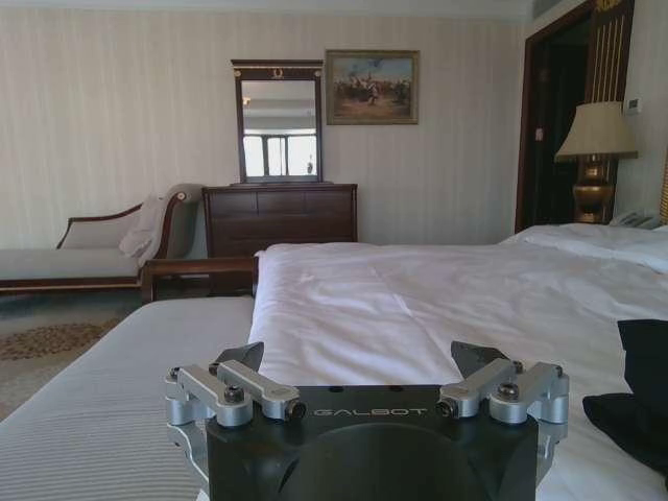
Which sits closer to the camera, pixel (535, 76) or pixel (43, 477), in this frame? pixel (43, 477)
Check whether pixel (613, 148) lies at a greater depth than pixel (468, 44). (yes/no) no
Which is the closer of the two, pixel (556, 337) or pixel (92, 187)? pixel (556, 337)
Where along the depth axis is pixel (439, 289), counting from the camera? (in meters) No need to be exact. 1.0 metres
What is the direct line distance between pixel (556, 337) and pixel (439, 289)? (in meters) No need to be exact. 0.3 metres
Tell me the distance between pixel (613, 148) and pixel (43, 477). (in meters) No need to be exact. 2.8 metres
